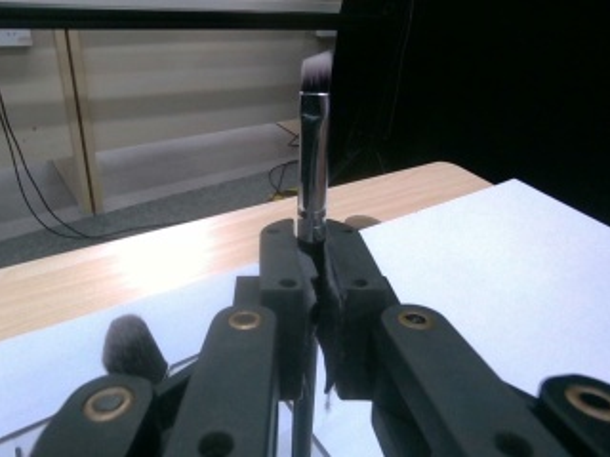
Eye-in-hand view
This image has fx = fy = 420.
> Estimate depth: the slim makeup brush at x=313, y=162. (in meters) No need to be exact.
Its depth is about 0.09 meters.
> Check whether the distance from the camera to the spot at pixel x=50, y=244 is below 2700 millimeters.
Yes
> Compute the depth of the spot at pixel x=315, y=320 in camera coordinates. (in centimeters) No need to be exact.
I'd say 9 centimeters.
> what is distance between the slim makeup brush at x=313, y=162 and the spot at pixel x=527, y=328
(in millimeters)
roughly 313 millimeters
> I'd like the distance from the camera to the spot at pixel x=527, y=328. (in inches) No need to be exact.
Close to 13 inches.
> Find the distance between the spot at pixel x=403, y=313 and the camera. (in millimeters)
It's 74 millimeters away.
